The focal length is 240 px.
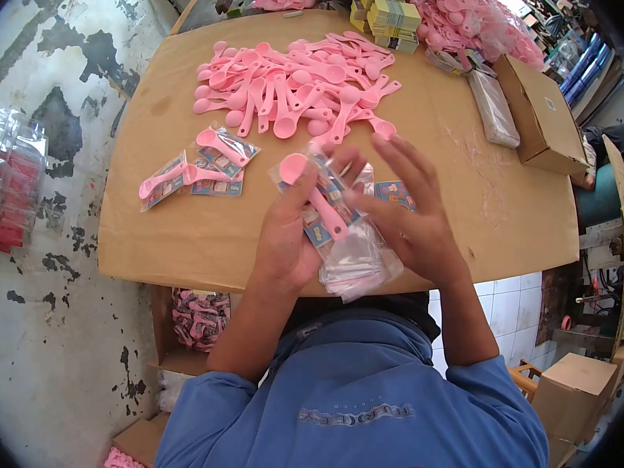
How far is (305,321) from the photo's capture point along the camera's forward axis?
1.546ft

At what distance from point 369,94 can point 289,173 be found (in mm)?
227

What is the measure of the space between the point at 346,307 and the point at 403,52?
0.59 metres

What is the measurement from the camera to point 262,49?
369 mm

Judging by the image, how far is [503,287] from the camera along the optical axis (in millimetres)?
1197

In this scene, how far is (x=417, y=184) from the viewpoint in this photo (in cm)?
20.9

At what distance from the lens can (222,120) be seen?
375mm

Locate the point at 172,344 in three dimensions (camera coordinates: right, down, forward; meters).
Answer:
(-0.663, 0.541, 0.922)

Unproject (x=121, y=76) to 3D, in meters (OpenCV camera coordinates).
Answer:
(-0.942, -0.787, 0.708)

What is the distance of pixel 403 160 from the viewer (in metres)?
0.20

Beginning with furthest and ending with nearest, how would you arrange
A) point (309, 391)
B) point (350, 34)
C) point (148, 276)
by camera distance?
point (350, 34), point (148, 276), point (309, 391)

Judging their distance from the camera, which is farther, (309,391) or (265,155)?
(265,155)

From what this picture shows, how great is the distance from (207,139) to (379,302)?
17.99 inches

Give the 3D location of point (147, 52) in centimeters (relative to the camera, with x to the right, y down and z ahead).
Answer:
(-95.4, -107.6, 84.8)

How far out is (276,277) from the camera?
0.25 m

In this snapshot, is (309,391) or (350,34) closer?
(309,391)

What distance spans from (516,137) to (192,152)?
64.1cm

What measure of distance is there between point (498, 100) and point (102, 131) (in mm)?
1416

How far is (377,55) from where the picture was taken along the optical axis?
0.38 m

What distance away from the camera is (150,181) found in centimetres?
35.2

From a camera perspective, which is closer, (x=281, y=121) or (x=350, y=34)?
(x=281, y=121)

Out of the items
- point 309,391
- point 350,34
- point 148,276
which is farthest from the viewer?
point 350,34

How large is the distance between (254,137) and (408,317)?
0.48 metres
